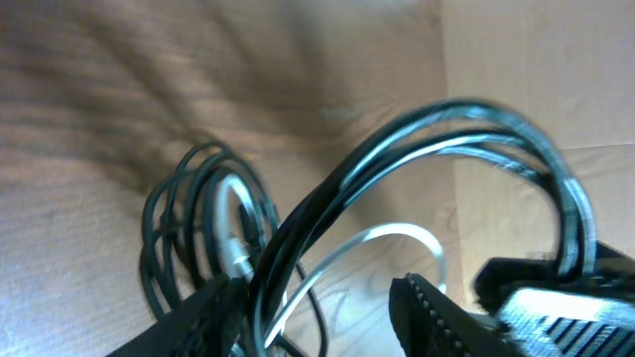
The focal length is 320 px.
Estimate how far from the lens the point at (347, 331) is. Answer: around 41 centimetres
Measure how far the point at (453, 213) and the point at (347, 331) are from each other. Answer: around 51 centimetres
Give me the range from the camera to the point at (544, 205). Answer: around 72 centimetres
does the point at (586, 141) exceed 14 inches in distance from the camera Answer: yes
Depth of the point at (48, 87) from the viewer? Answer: around 18 centimetres
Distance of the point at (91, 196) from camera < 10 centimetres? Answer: no
